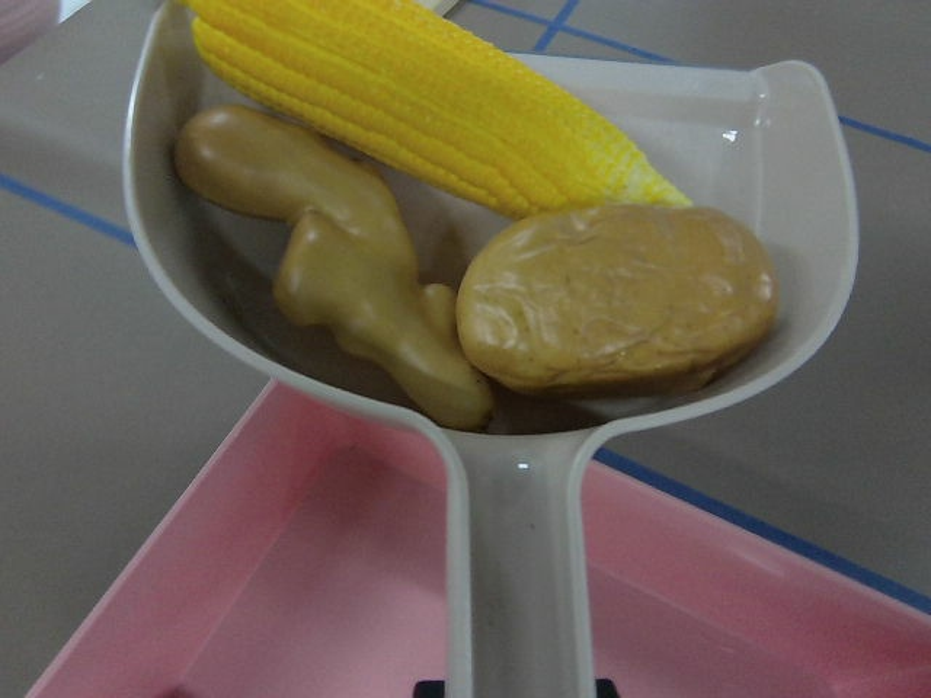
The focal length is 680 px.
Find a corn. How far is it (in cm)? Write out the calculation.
Position in the image: (421, 102)
Endpoints: (400, 171), (467, 32)
Span in the image = √((467 - 400)² + (171 - 32)²) = 154 px
Actual span ≈ 4.3 cm
Depth = focal length · actual span / span in the image = 680 · 4.3 / 154 = 19.0 cm
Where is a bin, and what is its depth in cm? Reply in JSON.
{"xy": [291, 580], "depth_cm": 37.8}
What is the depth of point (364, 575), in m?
0.38
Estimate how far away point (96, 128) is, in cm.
56.5
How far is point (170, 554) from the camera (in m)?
0.32
